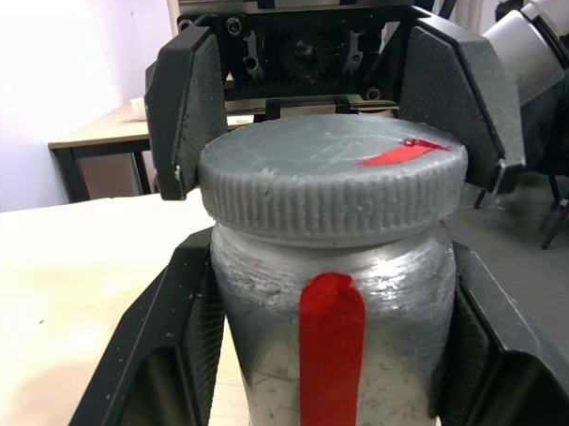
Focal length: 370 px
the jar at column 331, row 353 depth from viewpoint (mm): 61
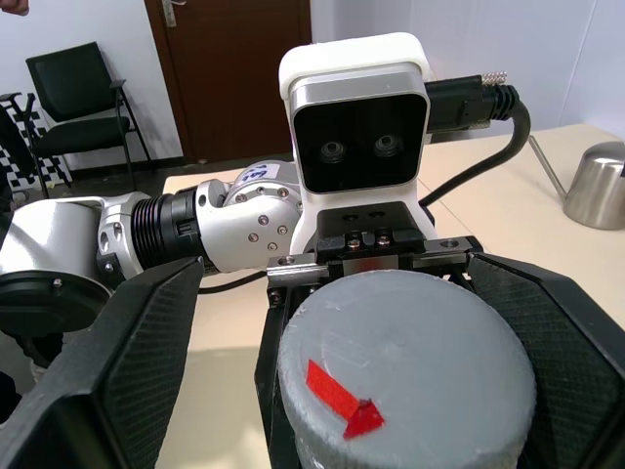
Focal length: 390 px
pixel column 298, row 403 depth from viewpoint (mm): 67
